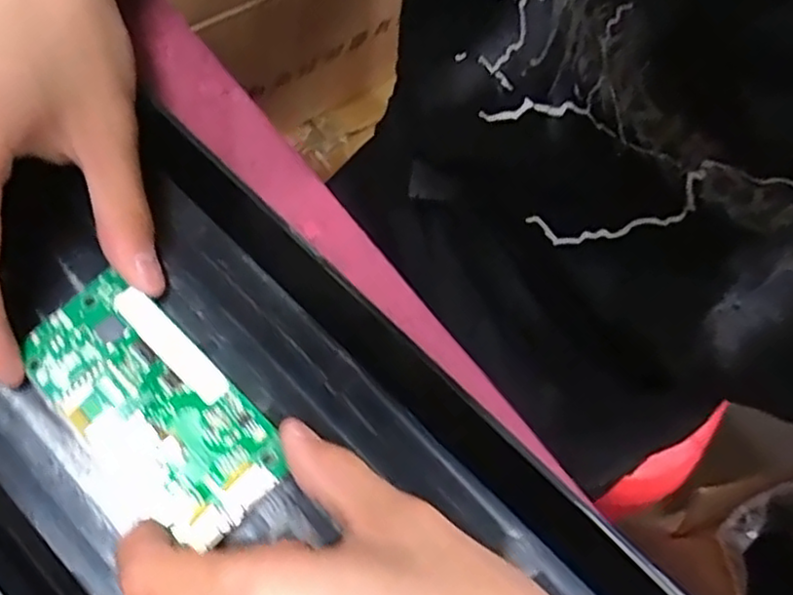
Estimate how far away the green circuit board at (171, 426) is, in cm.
23.3
